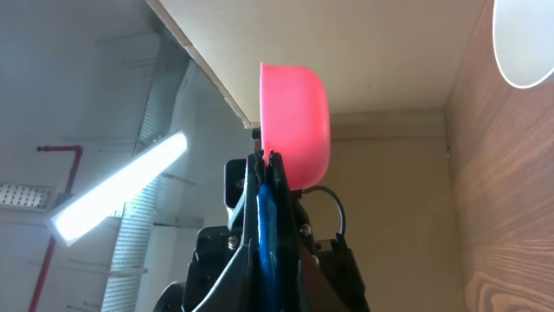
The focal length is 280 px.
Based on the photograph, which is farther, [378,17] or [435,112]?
[435,112]

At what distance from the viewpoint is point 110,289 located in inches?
77.59

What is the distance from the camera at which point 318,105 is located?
0.130 m

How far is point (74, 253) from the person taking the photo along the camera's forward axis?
205.4cm

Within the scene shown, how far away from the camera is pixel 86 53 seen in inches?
91.72

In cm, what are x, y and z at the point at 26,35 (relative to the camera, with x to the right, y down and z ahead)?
(-186.0, -89.8, 208.9)

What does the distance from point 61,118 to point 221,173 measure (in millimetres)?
1344

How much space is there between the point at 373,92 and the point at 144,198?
1.977m

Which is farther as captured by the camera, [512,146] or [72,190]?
[72,190]

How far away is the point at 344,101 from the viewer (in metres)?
1.034

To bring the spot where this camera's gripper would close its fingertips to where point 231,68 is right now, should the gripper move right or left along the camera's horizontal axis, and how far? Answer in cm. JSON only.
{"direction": "left", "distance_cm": 13.9}

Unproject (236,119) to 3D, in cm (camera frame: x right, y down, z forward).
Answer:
(-36.1, -35.2, 272.6)

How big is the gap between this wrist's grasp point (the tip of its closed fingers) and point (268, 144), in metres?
0.049

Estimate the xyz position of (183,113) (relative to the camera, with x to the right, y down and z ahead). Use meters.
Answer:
(-0.850, -0.397, 2.621)

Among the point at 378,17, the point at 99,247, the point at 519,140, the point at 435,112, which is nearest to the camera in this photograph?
the point at 519,140

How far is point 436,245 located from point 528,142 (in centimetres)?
51.6

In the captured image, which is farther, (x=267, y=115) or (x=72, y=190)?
(x=72, y=190)

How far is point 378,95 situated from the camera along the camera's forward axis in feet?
3.203

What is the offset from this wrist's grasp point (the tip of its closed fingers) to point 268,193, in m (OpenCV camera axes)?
(-0.002, -0.021, 0.005)

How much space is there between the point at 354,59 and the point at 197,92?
226.3cm

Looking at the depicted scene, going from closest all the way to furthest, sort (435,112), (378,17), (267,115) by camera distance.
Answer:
(267,115)
(378,17)
(435,112)

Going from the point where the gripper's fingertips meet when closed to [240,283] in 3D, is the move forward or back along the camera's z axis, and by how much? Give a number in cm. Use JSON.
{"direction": "back", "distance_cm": 2.8}

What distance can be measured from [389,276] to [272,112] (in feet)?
3.053

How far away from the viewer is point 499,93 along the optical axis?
55.3 centimetres

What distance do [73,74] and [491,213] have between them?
2.809 m

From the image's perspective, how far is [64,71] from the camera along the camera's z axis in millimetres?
2249

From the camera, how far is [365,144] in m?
1.055
